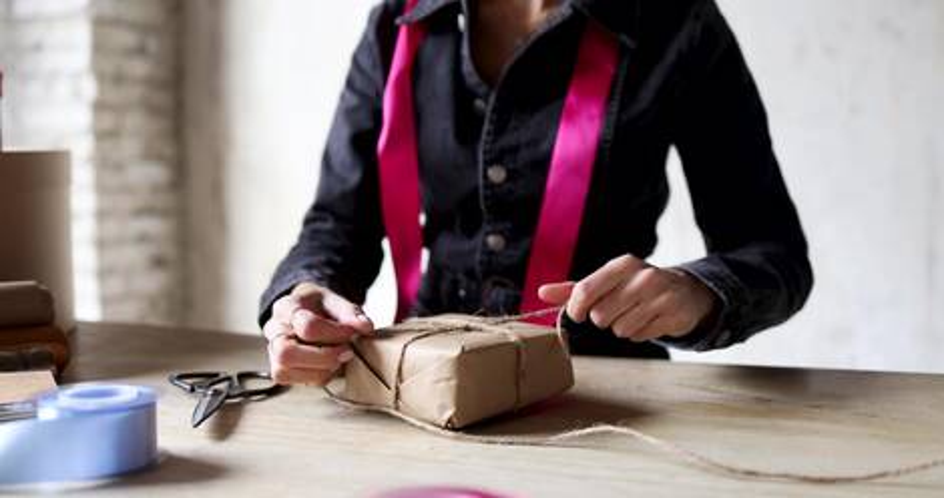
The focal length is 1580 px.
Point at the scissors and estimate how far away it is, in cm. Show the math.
Location: (223, 390)
Opposite edges: (173, 384), (284, 386)
Span in the image = sqrt((284 - 173)^2 + (386 - 384)^2) = 111 px
Real span: about 9.5 cm
Depth = focal length * real span / span in the image = 1580 * 9.5 / 111 = 135.2 cm
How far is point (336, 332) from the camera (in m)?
1.293
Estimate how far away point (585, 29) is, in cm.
160.8
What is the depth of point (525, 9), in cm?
169.4
